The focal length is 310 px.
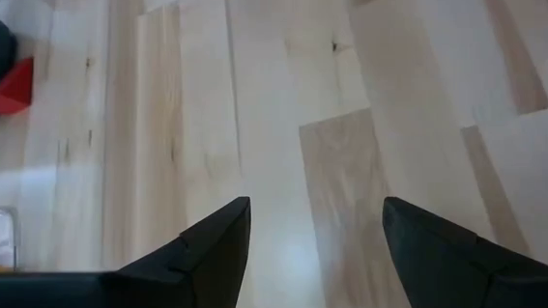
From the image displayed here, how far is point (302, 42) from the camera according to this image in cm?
21.7

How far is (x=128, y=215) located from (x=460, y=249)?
0.738ft

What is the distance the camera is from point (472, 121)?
0.163 m

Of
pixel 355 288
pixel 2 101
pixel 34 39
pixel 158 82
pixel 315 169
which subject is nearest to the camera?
pixel 355 288

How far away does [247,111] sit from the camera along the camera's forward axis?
0.219 meters

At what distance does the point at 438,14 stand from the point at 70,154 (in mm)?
301

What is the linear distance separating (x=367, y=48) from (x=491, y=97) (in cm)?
7.7

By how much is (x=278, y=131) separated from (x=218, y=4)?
129mm

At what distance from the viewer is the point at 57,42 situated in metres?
0.327

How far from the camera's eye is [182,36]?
26.3 cm

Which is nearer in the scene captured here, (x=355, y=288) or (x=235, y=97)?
(x=355, y=288)

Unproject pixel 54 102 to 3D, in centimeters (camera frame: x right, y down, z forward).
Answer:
(-20.5, -4.8, 30.2)

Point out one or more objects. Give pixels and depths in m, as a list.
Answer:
- red block (7,86): 0.307 m

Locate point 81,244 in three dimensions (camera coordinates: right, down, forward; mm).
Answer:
(-146, 69, 243)

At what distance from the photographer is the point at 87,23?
0.316 metres

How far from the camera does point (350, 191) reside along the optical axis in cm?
17.8

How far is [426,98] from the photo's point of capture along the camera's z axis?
6.90 inches

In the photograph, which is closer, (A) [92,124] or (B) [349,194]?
(B) [349,194]
